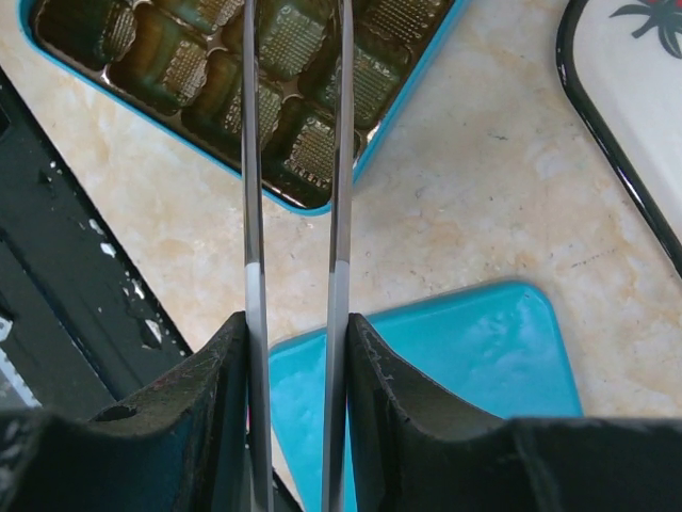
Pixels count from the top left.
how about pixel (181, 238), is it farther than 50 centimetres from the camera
No
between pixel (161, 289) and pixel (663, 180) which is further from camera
Pixel (161, 289)
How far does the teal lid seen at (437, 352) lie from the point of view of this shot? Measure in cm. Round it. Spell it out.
Twenty-eight centimetres
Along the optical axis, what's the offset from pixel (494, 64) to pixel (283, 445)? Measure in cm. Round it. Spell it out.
Five centimetres
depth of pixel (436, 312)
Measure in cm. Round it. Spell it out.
Twenty-eight centimetres
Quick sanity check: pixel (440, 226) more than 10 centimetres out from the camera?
Yes
